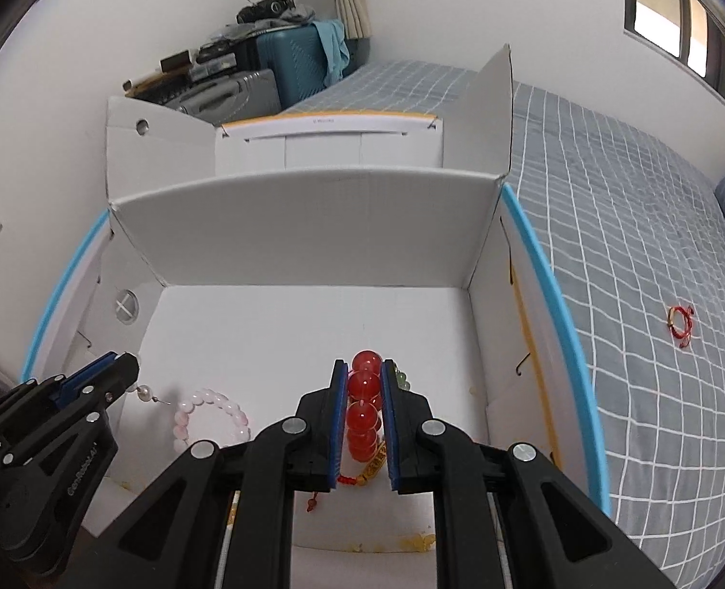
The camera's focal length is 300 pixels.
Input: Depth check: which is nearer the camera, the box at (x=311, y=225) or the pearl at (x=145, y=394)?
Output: The pearl.
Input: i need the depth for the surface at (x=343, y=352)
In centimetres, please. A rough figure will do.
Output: 23 cm.
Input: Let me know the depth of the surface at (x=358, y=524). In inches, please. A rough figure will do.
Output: 6 in.
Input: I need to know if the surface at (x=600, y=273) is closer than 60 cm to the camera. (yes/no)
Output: Yes.
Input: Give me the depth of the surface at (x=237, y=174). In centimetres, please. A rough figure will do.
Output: 19 cm.
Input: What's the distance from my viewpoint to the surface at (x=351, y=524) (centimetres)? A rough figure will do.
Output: 15 cm.
